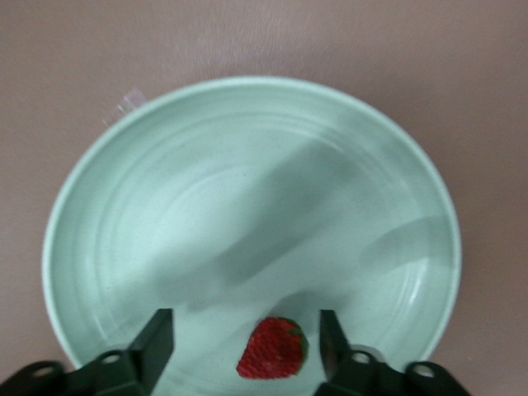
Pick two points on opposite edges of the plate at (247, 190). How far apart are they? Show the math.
Actual span: about 18.6 cm
Edges: (45, 236), (459, 236)
Span in the image = 459 - 45 = 414 px
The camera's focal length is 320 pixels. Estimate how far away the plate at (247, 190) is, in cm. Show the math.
Depth = focal length * actual span / span in the image = 320 * 18.6 / 414 = 14.4 cm
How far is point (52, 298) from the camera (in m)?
0.142
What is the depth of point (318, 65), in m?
0.150
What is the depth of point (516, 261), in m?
0.186
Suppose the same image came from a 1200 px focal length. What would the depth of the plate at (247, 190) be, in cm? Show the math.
Depth = focal length * actual span / span in the image = 1200 * 18.6 / 414 = 53.9 cm
